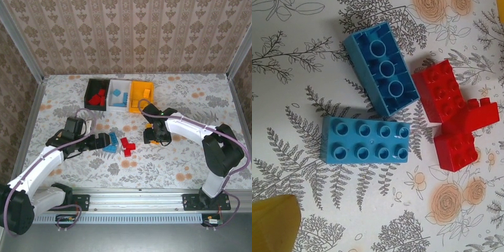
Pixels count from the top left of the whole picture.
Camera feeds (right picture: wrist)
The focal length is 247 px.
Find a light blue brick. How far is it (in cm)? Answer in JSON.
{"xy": [366, 140], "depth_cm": 17.7}
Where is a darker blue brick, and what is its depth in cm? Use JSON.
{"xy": [385, 70], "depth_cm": 18.8}
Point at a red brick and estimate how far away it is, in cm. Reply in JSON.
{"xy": [439, 90], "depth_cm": 20.8}
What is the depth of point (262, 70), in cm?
15.9
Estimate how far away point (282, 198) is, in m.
0.085
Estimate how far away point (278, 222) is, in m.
0.081
